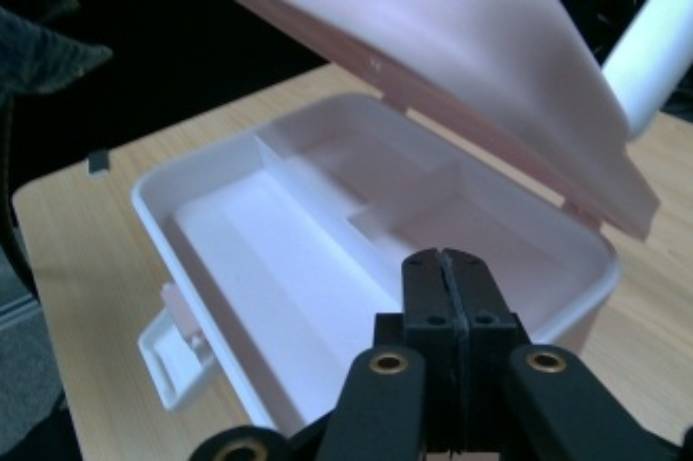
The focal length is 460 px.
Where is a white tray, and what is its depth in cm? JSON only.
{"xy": [273, 244], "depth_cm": 24.7}
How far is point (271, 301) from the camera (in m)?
0.22
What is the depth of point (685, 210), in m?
0.40
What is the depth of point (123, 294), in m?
0.37
